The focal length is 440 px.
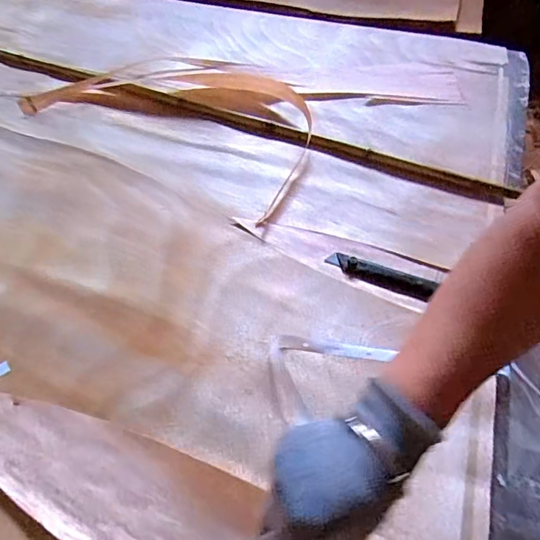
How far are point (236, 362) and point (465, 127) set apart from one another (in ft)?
1.802

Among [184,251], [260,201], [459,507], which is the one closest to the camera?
[459,507]

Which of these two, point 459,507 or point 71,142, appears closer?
point 459,507

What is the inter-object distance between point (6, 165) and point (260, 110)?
16.67 inches

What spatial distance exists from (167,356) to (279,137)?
1.304ft

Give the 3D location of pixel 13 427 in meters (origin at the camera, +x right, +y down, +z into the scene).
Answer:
(-0.244, 0.149, 0.415)

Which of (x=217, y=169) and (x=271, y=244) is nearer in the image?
(x=271, y=244)

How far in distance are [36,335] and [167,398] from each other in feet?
0.547

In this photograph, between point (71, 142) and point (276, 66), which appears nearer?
point (71, 142)

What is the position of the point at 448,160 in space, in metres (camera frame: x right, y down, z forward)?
(0.267, -0.167, 0.671)

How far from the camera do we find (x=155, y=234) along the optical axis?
0.567 metres

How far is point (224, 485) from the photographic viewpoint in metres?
0.399

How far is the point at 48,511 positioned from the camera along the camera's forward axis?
37.8 centimetres

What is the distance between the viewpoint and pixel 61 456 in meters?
0.403

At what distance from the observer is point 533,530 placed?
1.770 feet

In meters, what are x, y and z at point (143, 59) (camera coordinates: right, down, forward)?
(-0.253, -0.422, 0.820)

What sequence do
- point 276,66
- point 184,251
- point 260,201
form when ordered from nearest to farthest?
point 184,251, point 260,201, point 276,66

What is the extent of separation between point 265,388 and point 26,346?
0.851 feet

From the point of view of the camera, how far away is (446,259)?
0.554m

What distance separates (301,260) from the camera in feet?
1.787

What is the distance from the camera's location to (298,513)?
0.962 ft

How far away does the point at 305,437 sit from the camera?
0.334m

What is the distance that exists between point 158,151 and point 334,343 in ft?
1.302
